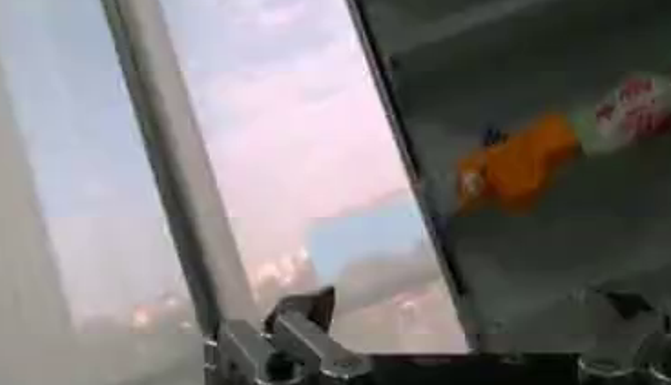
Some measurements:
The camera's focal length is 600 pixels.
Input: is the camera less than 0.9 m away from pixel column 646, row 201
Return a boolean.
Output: False
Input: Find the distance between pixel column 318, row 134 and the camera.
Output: 1767 mm.
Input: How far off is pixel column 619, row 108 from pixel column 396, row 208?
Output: 738 mm.
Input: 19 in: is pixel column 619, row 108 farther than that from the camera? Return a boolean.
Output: True
